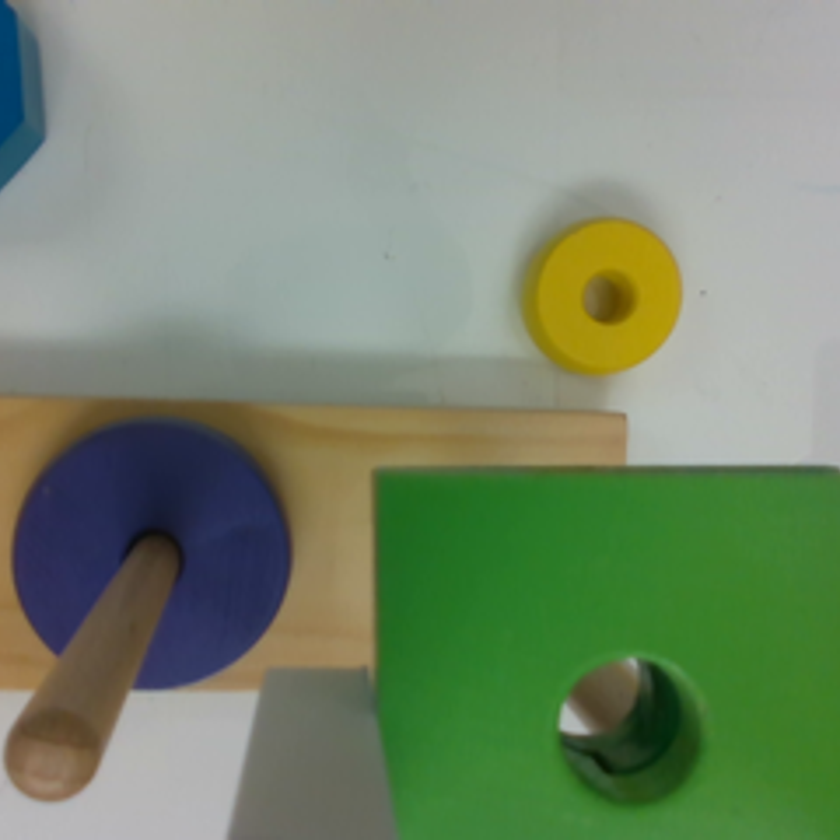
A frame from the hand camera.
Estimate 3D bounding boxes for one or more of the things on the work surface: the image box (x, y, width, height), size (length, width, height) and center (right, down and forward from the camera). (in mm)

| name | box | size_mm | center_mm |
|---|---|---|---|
| yellow ring | [522, 220, 160, 154] | [46, 44, 17] | [54, -37, 335] |

